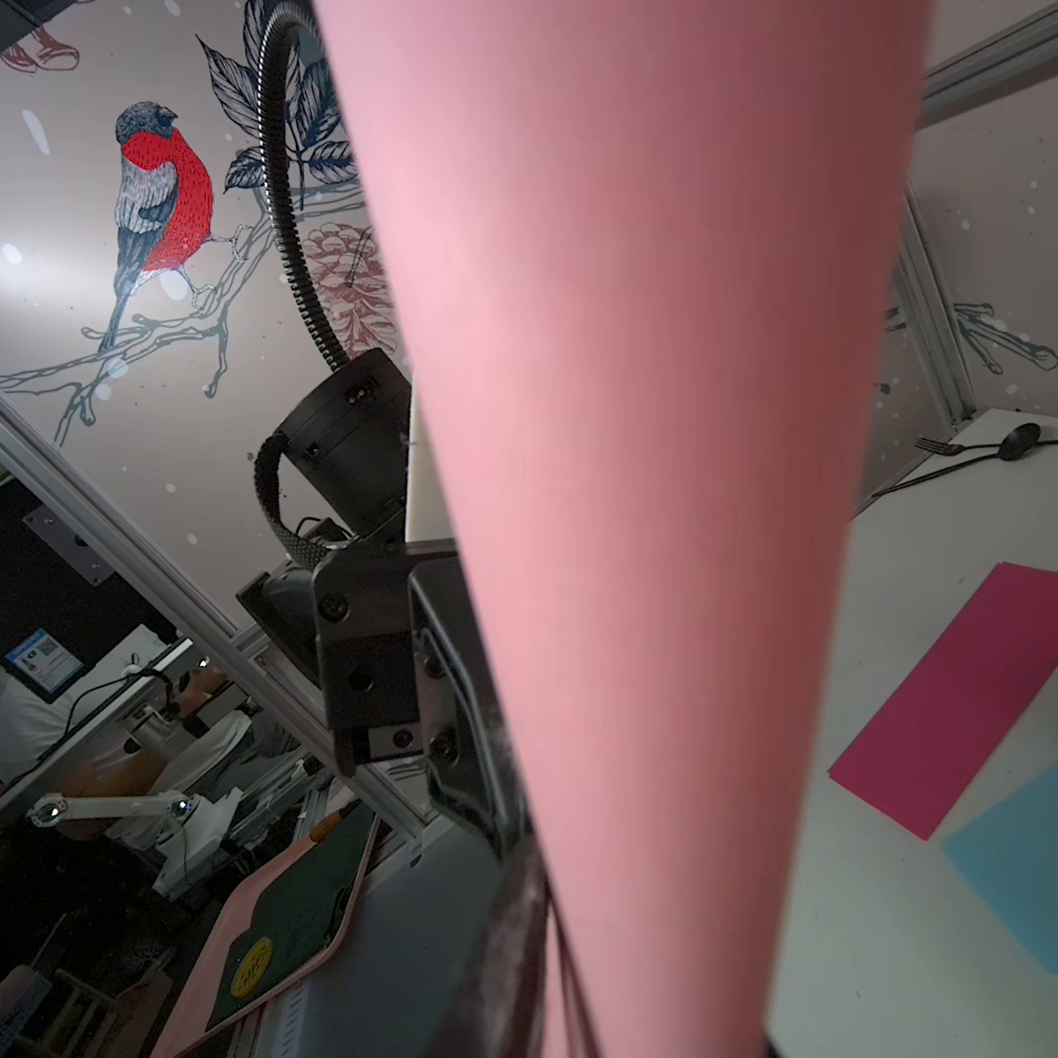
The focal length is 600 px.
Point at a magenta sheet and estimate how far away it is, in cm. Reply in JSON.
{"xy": [909, 765], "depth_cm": 54.4}
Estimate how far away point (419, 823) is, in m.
0.886
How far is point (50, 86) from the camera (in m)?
0.591
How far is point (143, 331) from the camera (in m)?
0.663
